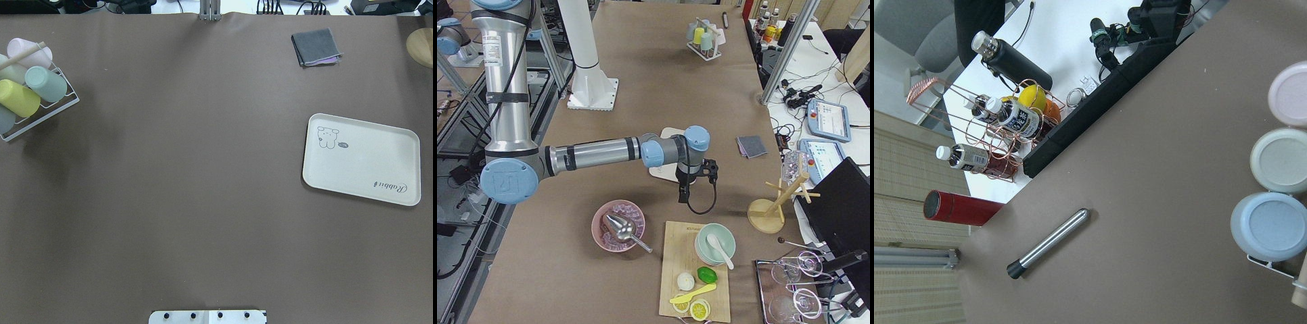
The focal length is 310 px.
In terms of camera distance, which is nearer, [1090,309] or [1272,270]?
[1272,270]

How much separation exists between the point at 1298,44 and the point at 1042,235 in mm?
555

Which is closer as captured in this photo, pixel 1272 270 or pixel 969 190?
pixel 1272 270

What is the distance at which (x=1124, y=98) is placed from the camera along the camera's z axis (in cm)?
58.8

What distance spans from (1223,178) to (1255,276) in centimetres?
13.8

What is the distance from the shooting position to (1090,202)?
602 mm

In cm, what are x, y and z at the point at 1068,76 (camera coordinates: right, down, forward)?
(-5.5, -21.2, 76.9)

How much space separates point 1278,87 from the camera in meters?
0.325

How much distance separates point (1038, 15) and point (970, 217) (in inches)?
22.78

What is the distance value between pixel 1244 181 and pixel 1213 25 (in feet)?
0.826

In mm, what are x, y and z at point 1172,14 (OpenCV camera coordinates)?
(137, -251, 525)

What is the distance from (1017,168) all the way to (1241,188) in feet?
1.797

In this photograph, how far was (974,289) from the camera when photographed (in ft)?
2.608

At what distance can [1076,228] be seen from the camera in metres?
0.613

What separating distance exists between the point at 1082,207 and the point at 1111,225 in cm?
7.8

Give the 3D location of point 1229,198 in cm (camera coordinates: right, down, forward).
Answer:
(19.7, 5.0, 44.9)

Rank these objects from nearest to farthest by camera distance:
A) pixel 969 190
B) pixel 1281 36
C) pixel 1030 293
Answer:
pixel 1281 36 < pixel 1030 293 < pixel 969 190

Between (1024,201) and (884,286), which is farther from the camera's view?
(884,286)

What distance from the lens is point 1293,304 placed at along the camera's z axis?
384 mm

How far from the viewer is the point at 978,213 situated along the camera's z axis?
72.9 cm

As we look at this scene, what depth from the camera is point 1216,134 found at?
0.472 metres

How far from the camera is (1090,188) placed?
607 mm

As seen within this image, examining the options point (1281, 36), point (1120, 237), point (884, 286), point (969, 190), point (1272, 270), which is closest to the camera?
point (1272, 270)
